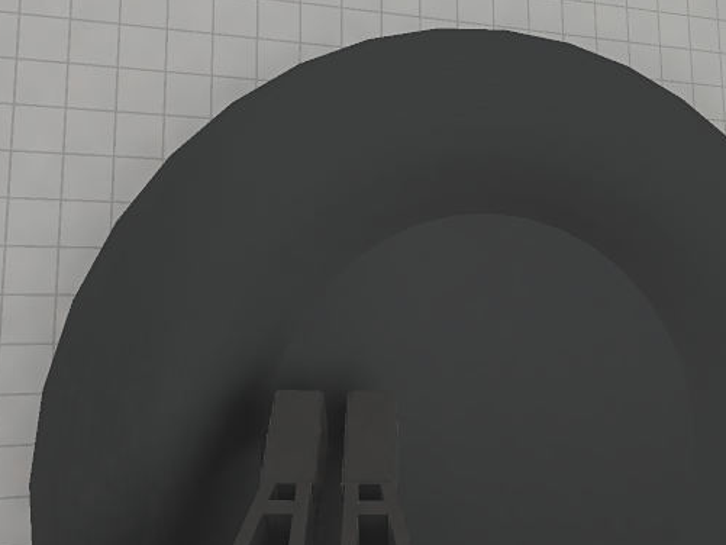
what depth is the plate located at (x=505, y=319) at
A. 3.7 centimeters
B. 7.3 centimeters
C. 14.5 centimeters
C.

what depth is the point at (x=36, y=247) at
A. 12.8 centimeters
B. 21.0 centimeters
A.

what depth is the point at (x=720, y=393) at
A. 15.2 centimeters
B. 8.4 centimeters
A.

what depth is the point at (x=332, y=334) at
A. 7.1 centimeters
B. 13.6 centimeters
B.

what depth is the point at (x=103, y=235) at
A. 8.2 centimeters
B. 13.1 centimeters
B.

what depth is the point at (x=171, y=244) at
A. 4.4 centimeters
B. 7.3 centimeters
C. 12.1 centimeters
C.

